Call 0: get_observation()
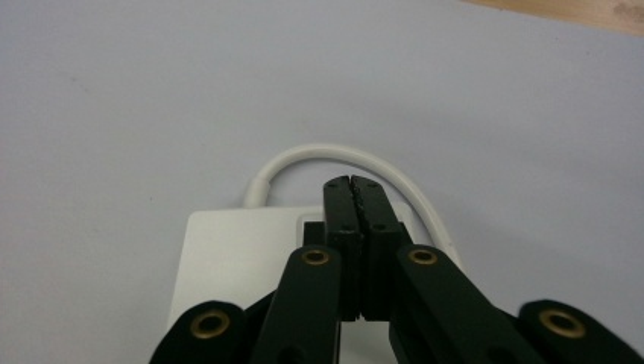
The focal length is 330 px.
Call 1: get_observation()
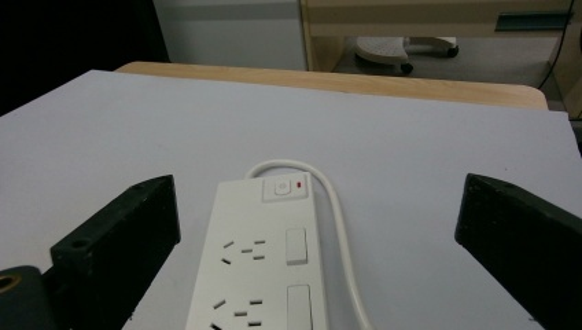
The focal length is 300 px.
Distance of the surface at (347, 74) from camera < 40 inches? yes
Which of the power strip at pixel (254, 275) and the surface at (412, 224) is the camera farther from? The surface at (412, 224) is the farther one.
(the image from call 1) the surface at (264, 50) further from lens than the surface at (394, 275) yes
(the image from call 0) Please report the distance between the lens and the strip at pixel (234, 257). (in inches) Approximately 4.6 inches.
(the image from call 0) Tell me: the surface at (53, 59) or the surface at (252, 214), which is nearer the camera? It's the surface at (252, 214).
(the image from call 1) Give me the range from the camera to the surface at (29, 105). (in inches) It's 21.4 inches away.
